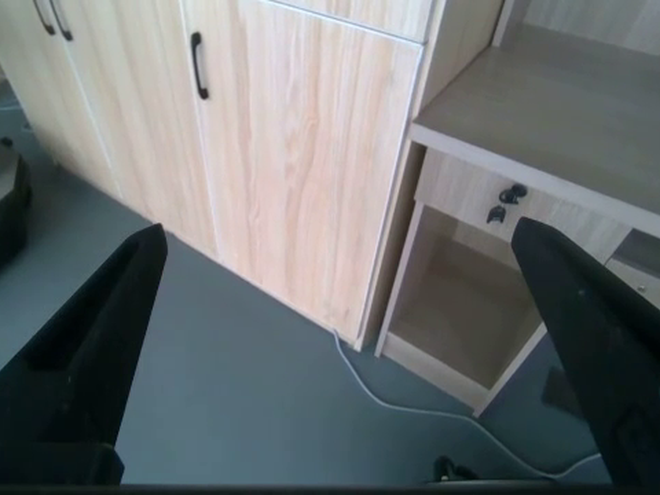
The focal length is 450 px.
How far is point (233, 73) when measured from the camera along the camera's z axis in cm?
70.1

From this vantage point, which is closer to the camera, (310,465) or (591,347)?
(591,347)

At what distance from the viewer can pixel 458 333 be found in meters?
0.96

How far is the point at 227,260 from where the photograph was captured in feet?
3.45

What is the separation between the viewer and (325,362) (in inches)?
39.53

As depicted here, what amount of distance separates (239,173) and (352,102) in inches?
11.69

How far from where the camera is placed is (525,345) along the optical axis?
768mm

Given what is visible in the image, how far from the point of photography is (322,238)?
2.715 feet

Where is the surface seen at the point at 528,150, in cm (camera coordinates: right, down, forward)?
(24.3, -11.9, 57.9)

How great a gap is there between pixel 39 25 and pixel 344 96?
2.349ft

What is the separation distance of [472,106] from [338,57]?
0.639 feet

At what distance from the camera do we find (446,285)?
3.398ft

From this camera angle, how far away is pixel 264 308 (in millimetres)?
1079

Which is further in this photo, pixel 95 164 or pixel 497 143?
pixel 95 164

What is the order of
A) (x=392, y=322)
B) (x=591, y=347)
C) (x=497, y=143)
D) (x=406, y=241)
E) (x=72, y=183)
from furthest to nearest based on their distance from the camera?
(x=72, y=183) > (x=392, y=322) > (x=406, y=241) > (x=497, y=143) > (x=591, y=347)

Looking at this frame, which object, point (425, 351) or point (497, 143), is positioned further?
point (425, 351)

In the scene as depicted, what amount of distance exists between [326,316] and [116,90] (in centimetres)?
63.6

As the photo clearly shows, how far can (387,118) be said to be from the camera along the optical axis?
0.62 m

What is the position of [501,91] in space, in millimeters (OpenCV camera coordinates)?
(242, -222, 669)

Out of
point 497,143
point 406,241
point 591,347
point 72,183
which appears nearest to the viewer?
point 591,347

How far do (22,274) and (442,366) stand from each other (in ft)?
3.33

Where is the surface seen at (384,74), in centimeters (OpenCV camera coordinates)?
(6.7, -21.8, 58.2)

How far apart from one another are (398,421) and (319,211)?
18.61 inches
